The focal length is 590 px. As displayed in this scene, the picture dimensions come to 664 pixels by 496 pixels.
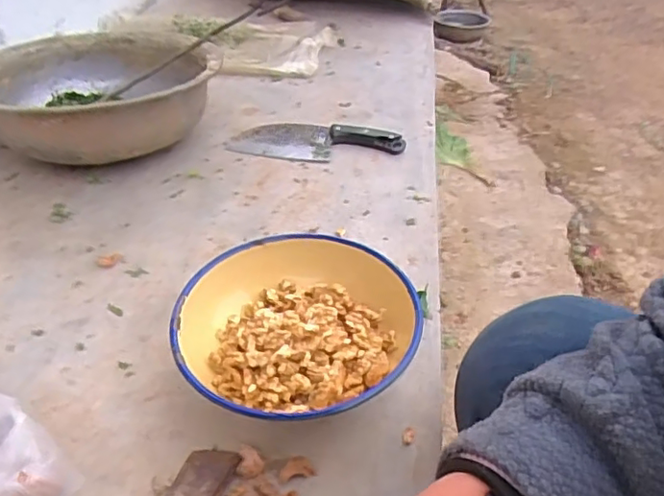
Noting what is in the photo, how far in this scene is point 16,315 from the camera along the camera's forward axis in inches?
22.56

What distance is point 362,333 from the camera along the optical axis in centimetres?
48.1

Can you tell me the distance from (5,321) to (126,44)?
50.8cm

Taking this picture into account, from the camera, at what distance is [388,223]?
70.3cm

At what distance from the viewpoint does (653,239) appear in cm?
120.1

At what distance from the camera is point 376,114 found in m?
0.939

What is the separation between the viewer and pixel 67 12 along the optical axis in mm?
1026

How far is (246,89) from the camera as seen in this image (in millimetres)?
979

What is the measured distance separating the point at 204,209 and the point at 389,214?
0.224 m

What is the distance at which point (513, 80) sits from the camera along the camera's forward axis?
183.4 cm

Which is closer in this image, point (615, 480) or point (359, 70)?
point (615, 480)

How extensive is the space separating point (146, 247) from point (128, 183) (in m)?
0.141

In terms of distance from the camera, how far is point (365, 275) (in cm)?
53.8

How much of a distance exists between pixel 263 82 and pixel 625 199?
85.8 centimetres

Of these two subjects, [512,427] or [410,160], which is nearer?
[512,427]

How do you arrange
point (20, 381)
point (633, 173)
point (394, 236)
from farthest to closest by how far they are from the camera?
point (633, 173) → point (394, 236) → point (20, 381)

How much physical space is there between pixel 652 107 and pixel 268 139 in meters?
1.323

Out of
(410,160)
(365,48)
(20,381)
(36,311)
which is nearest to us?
(20,381)

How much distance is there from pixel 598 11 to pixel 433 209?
7.038 feet

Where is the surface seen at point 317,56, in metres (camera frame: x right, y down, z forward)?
(-0.026, -0.349, 1.072)

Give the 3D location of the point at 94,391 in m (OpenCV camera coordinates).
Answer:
(-0.201, 0.122, 0.504)

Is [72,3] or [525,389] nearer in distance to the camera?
[525,389]

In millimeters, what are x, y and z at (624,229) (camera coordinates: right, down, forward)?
(613, -38, 1230)
